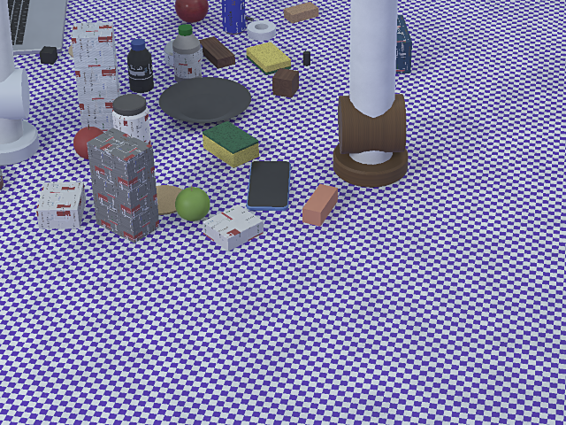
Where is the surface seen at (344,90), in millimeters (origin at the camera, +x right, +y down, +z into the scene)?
(131, -258, 2709)

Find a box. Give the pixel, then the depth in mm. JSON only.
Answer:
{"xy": [301, 12], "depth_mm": 2970}

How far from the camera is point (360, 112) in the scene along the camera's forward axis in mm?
2349

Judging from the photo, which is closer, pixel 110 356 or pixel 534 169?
pixel 110 356

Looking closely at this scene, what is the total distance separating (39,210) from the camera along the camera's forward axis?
2.281 m

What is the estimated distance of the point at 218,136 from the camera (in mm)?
2486

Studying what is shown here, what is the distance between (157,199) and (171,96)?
372 millimetres

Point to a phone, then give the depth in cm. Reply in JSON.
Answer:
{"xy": [269, 186], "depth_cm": 239.5}

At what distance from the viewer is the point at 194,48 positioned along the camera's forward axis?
2697 mm

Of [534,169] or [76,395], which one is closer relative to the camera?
[76,395]

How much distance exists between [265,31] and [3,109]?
0.717 meters

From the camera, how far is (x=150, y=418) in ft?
6.232

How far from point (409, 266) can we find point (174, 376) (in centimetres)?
47.4

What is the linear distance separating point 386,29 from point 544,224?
451 mm

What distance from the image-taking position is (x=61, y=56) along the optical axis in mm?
2856

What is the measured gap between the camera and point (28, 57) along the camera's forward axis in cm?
285.4

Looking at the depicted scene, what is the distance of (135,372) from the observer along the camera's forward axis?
6.509 ft

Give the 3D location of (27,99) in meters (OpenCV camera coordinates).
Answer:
(-0.498, -0.220, 2.487)

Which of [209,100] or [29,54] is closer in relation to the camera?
[209,100]
